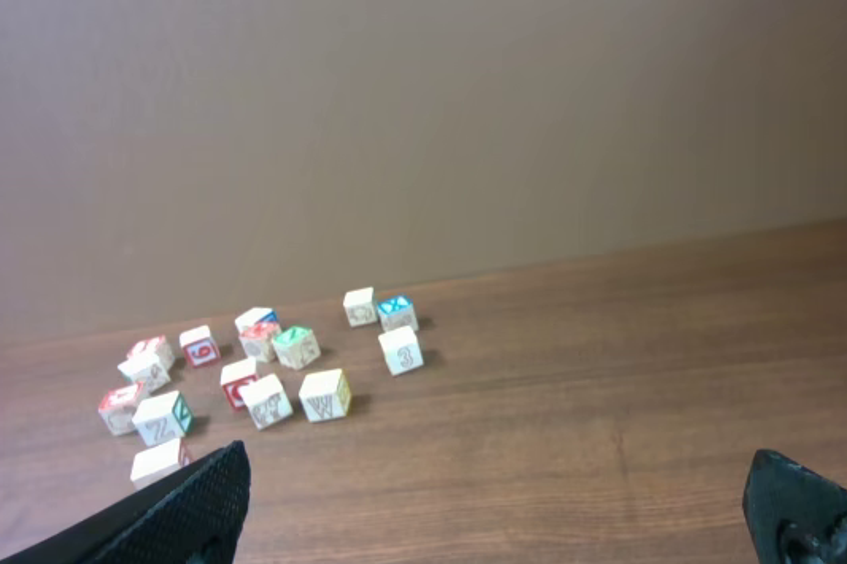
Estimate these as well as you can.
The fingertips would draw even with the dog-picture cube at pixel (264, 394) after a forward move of 271 millimetres.
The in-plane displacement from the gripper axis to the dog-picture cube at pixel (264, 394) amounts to 192 millimetres to the left and 185 millimetres down.
